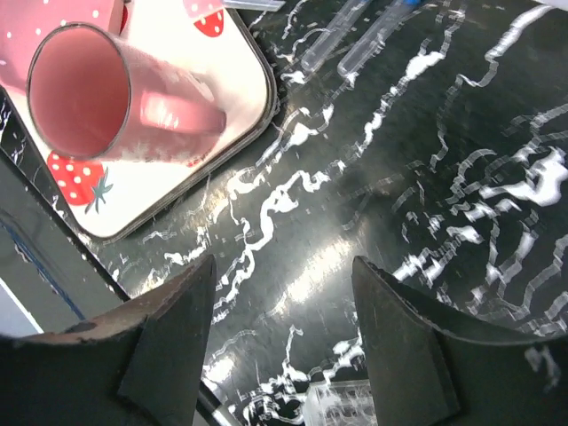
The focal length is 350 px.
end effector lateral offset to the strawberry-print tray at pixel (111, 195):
Left: 18.4 cm.
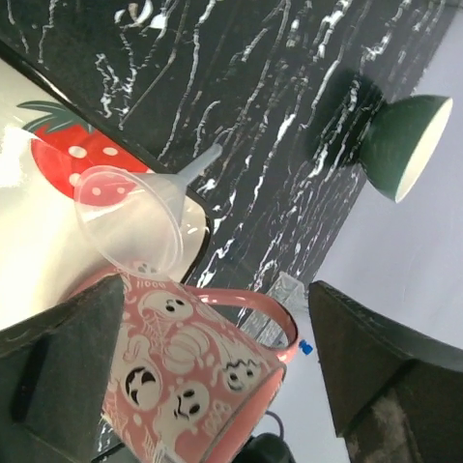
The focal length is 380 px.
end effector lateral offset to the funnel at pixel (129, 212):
Left: 5.4 cm.
